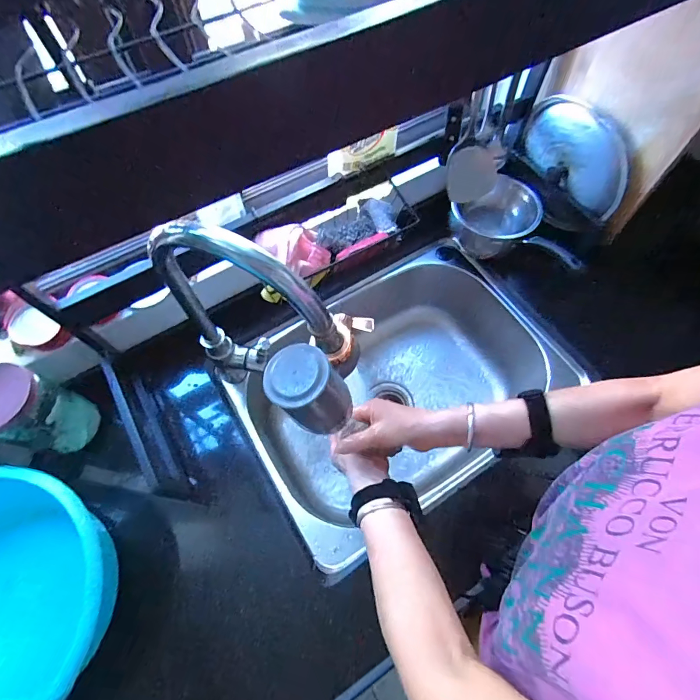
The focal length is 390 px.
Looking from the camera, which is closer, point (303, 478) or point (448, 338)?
point (303, 478)

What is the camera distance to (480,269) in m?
0.779

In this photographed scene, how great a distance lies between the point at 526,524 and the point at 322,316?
1.450 ft

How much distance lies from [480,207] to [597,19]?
0.551m

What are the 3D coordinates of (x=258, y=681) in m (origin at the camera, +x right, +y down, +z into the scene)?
(-0.120, 0.432, 0.508)

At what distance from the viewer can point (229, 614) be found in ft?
1.798

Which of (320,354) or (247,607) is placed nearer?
(320,354)

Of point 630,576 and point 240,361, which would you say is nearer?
point 630,576

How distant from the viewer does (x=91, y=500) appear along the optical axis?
655mm

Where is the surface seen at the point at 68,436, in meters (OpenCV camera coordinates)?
(-0.435, 0.133, 0.601)

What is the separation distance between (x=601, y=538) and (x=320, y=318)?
27.3cm

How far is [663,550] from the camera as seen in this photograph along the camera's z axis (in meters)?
0.216

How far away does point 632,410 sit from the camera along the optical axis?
1.269 feet

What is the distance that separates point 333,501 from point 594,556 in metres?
0.581

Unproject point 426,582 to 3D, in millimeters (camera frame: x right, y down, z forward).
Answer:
(69, 209, 351)

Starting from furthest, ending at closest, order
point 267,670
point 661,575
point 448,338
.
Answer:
1. point 448,338
2. point 267,670
3. point 661,575

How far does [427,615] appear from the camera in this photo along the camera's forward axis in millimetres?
318

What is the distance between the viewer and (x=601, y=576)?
0.760 feet

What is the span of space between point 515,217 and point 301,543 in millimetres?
682

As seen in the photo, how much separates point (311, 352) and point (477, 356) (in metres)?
0.645

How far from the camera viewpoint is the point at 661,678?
0.173 m

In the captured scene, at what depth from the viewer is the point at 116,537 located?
2.143 ft

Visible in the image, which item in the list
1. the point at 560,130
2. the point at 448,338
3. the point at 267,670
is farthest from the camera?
the point at 448,338
